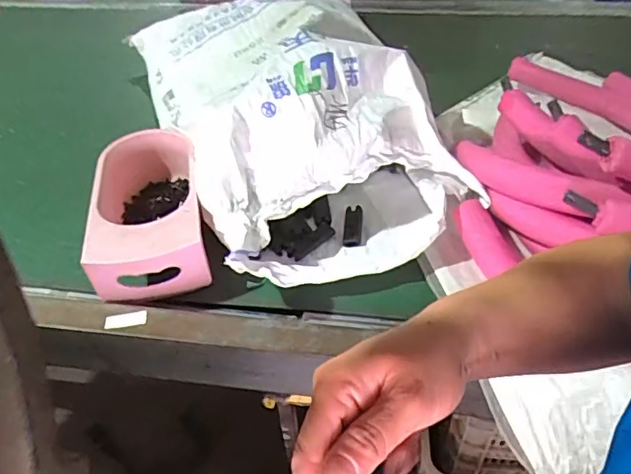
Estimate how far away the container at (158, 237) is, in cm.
79.9
